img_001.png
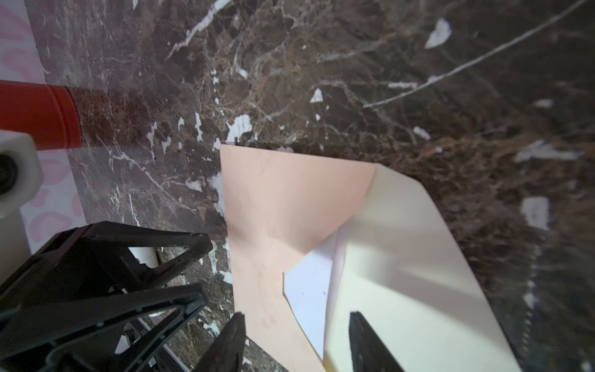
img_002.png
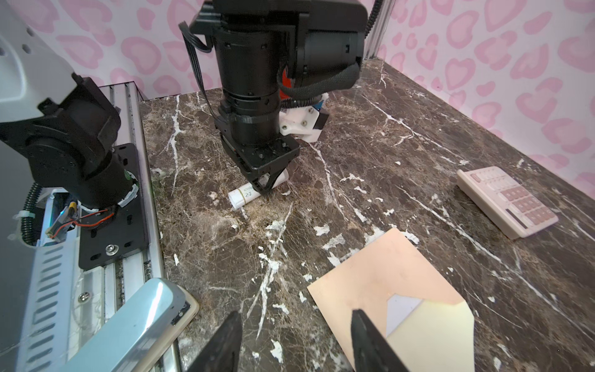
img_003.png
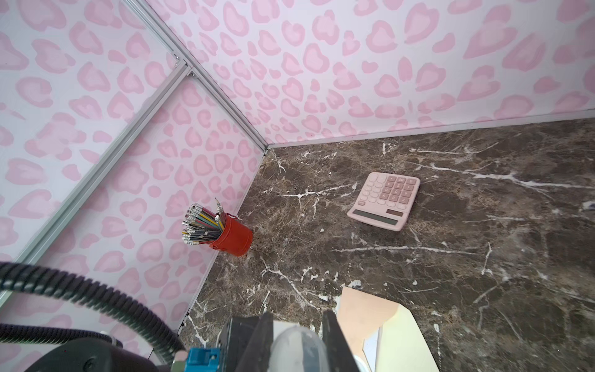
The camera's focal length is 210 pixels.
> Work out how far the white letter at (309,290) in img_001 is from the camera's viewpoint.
Roughly 5 in.
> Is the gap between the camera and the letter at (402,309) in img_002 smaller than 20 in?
Yes.
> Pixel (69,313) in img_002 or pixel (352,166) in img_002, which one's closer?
The nearer one is pixel (69,313) in img_002.
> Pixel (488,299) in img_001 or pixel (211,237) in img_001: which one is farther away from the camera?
Pixel (211,237) in img_001 sits farther back.
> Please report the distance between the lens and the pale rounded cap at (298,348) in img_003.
Estimated at 3 in.
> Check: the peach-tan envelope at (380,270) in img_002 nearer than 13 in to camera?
Yes.
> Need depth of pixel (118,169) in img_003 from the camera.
23 in, roughly.
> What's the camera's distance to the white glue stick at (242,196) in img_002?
The white glue stick at (242,196) in img_002 sits about 12 in away.
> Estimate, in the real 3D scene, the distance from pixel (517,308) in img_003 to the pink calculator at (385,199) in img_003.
10 in or so.
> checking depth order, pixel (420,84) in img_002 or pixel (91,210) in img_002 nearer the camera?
The nearer one is pixel (91,210) in img_002.
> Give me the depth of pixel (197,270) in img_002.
Its depth is about 10 in.
